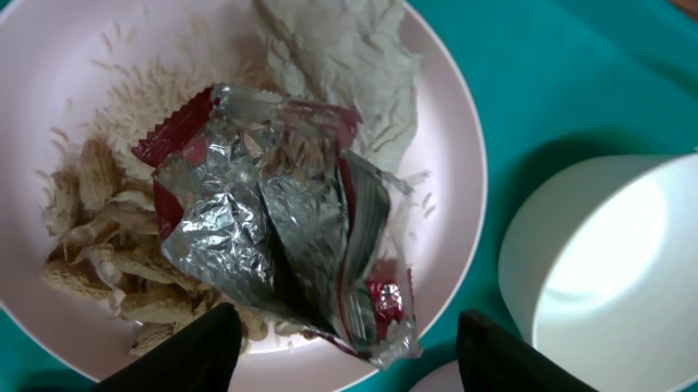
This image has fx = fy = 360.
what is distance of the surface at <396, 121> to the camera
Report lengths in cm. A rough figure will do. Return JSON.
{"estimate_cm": 10}

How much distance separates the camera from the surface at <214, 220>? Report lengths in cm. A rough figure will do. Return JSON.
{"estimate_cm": 9}

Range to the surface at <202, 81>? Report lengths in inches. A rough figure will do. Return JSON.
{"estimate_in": 5}

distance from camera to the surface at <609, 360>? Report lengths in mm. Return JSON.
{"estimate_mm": 178}

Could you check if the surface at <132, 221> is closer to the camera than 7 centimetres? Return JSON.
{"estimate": false}

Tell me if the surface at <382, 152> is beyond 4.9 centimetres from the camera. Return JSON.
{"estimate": true}

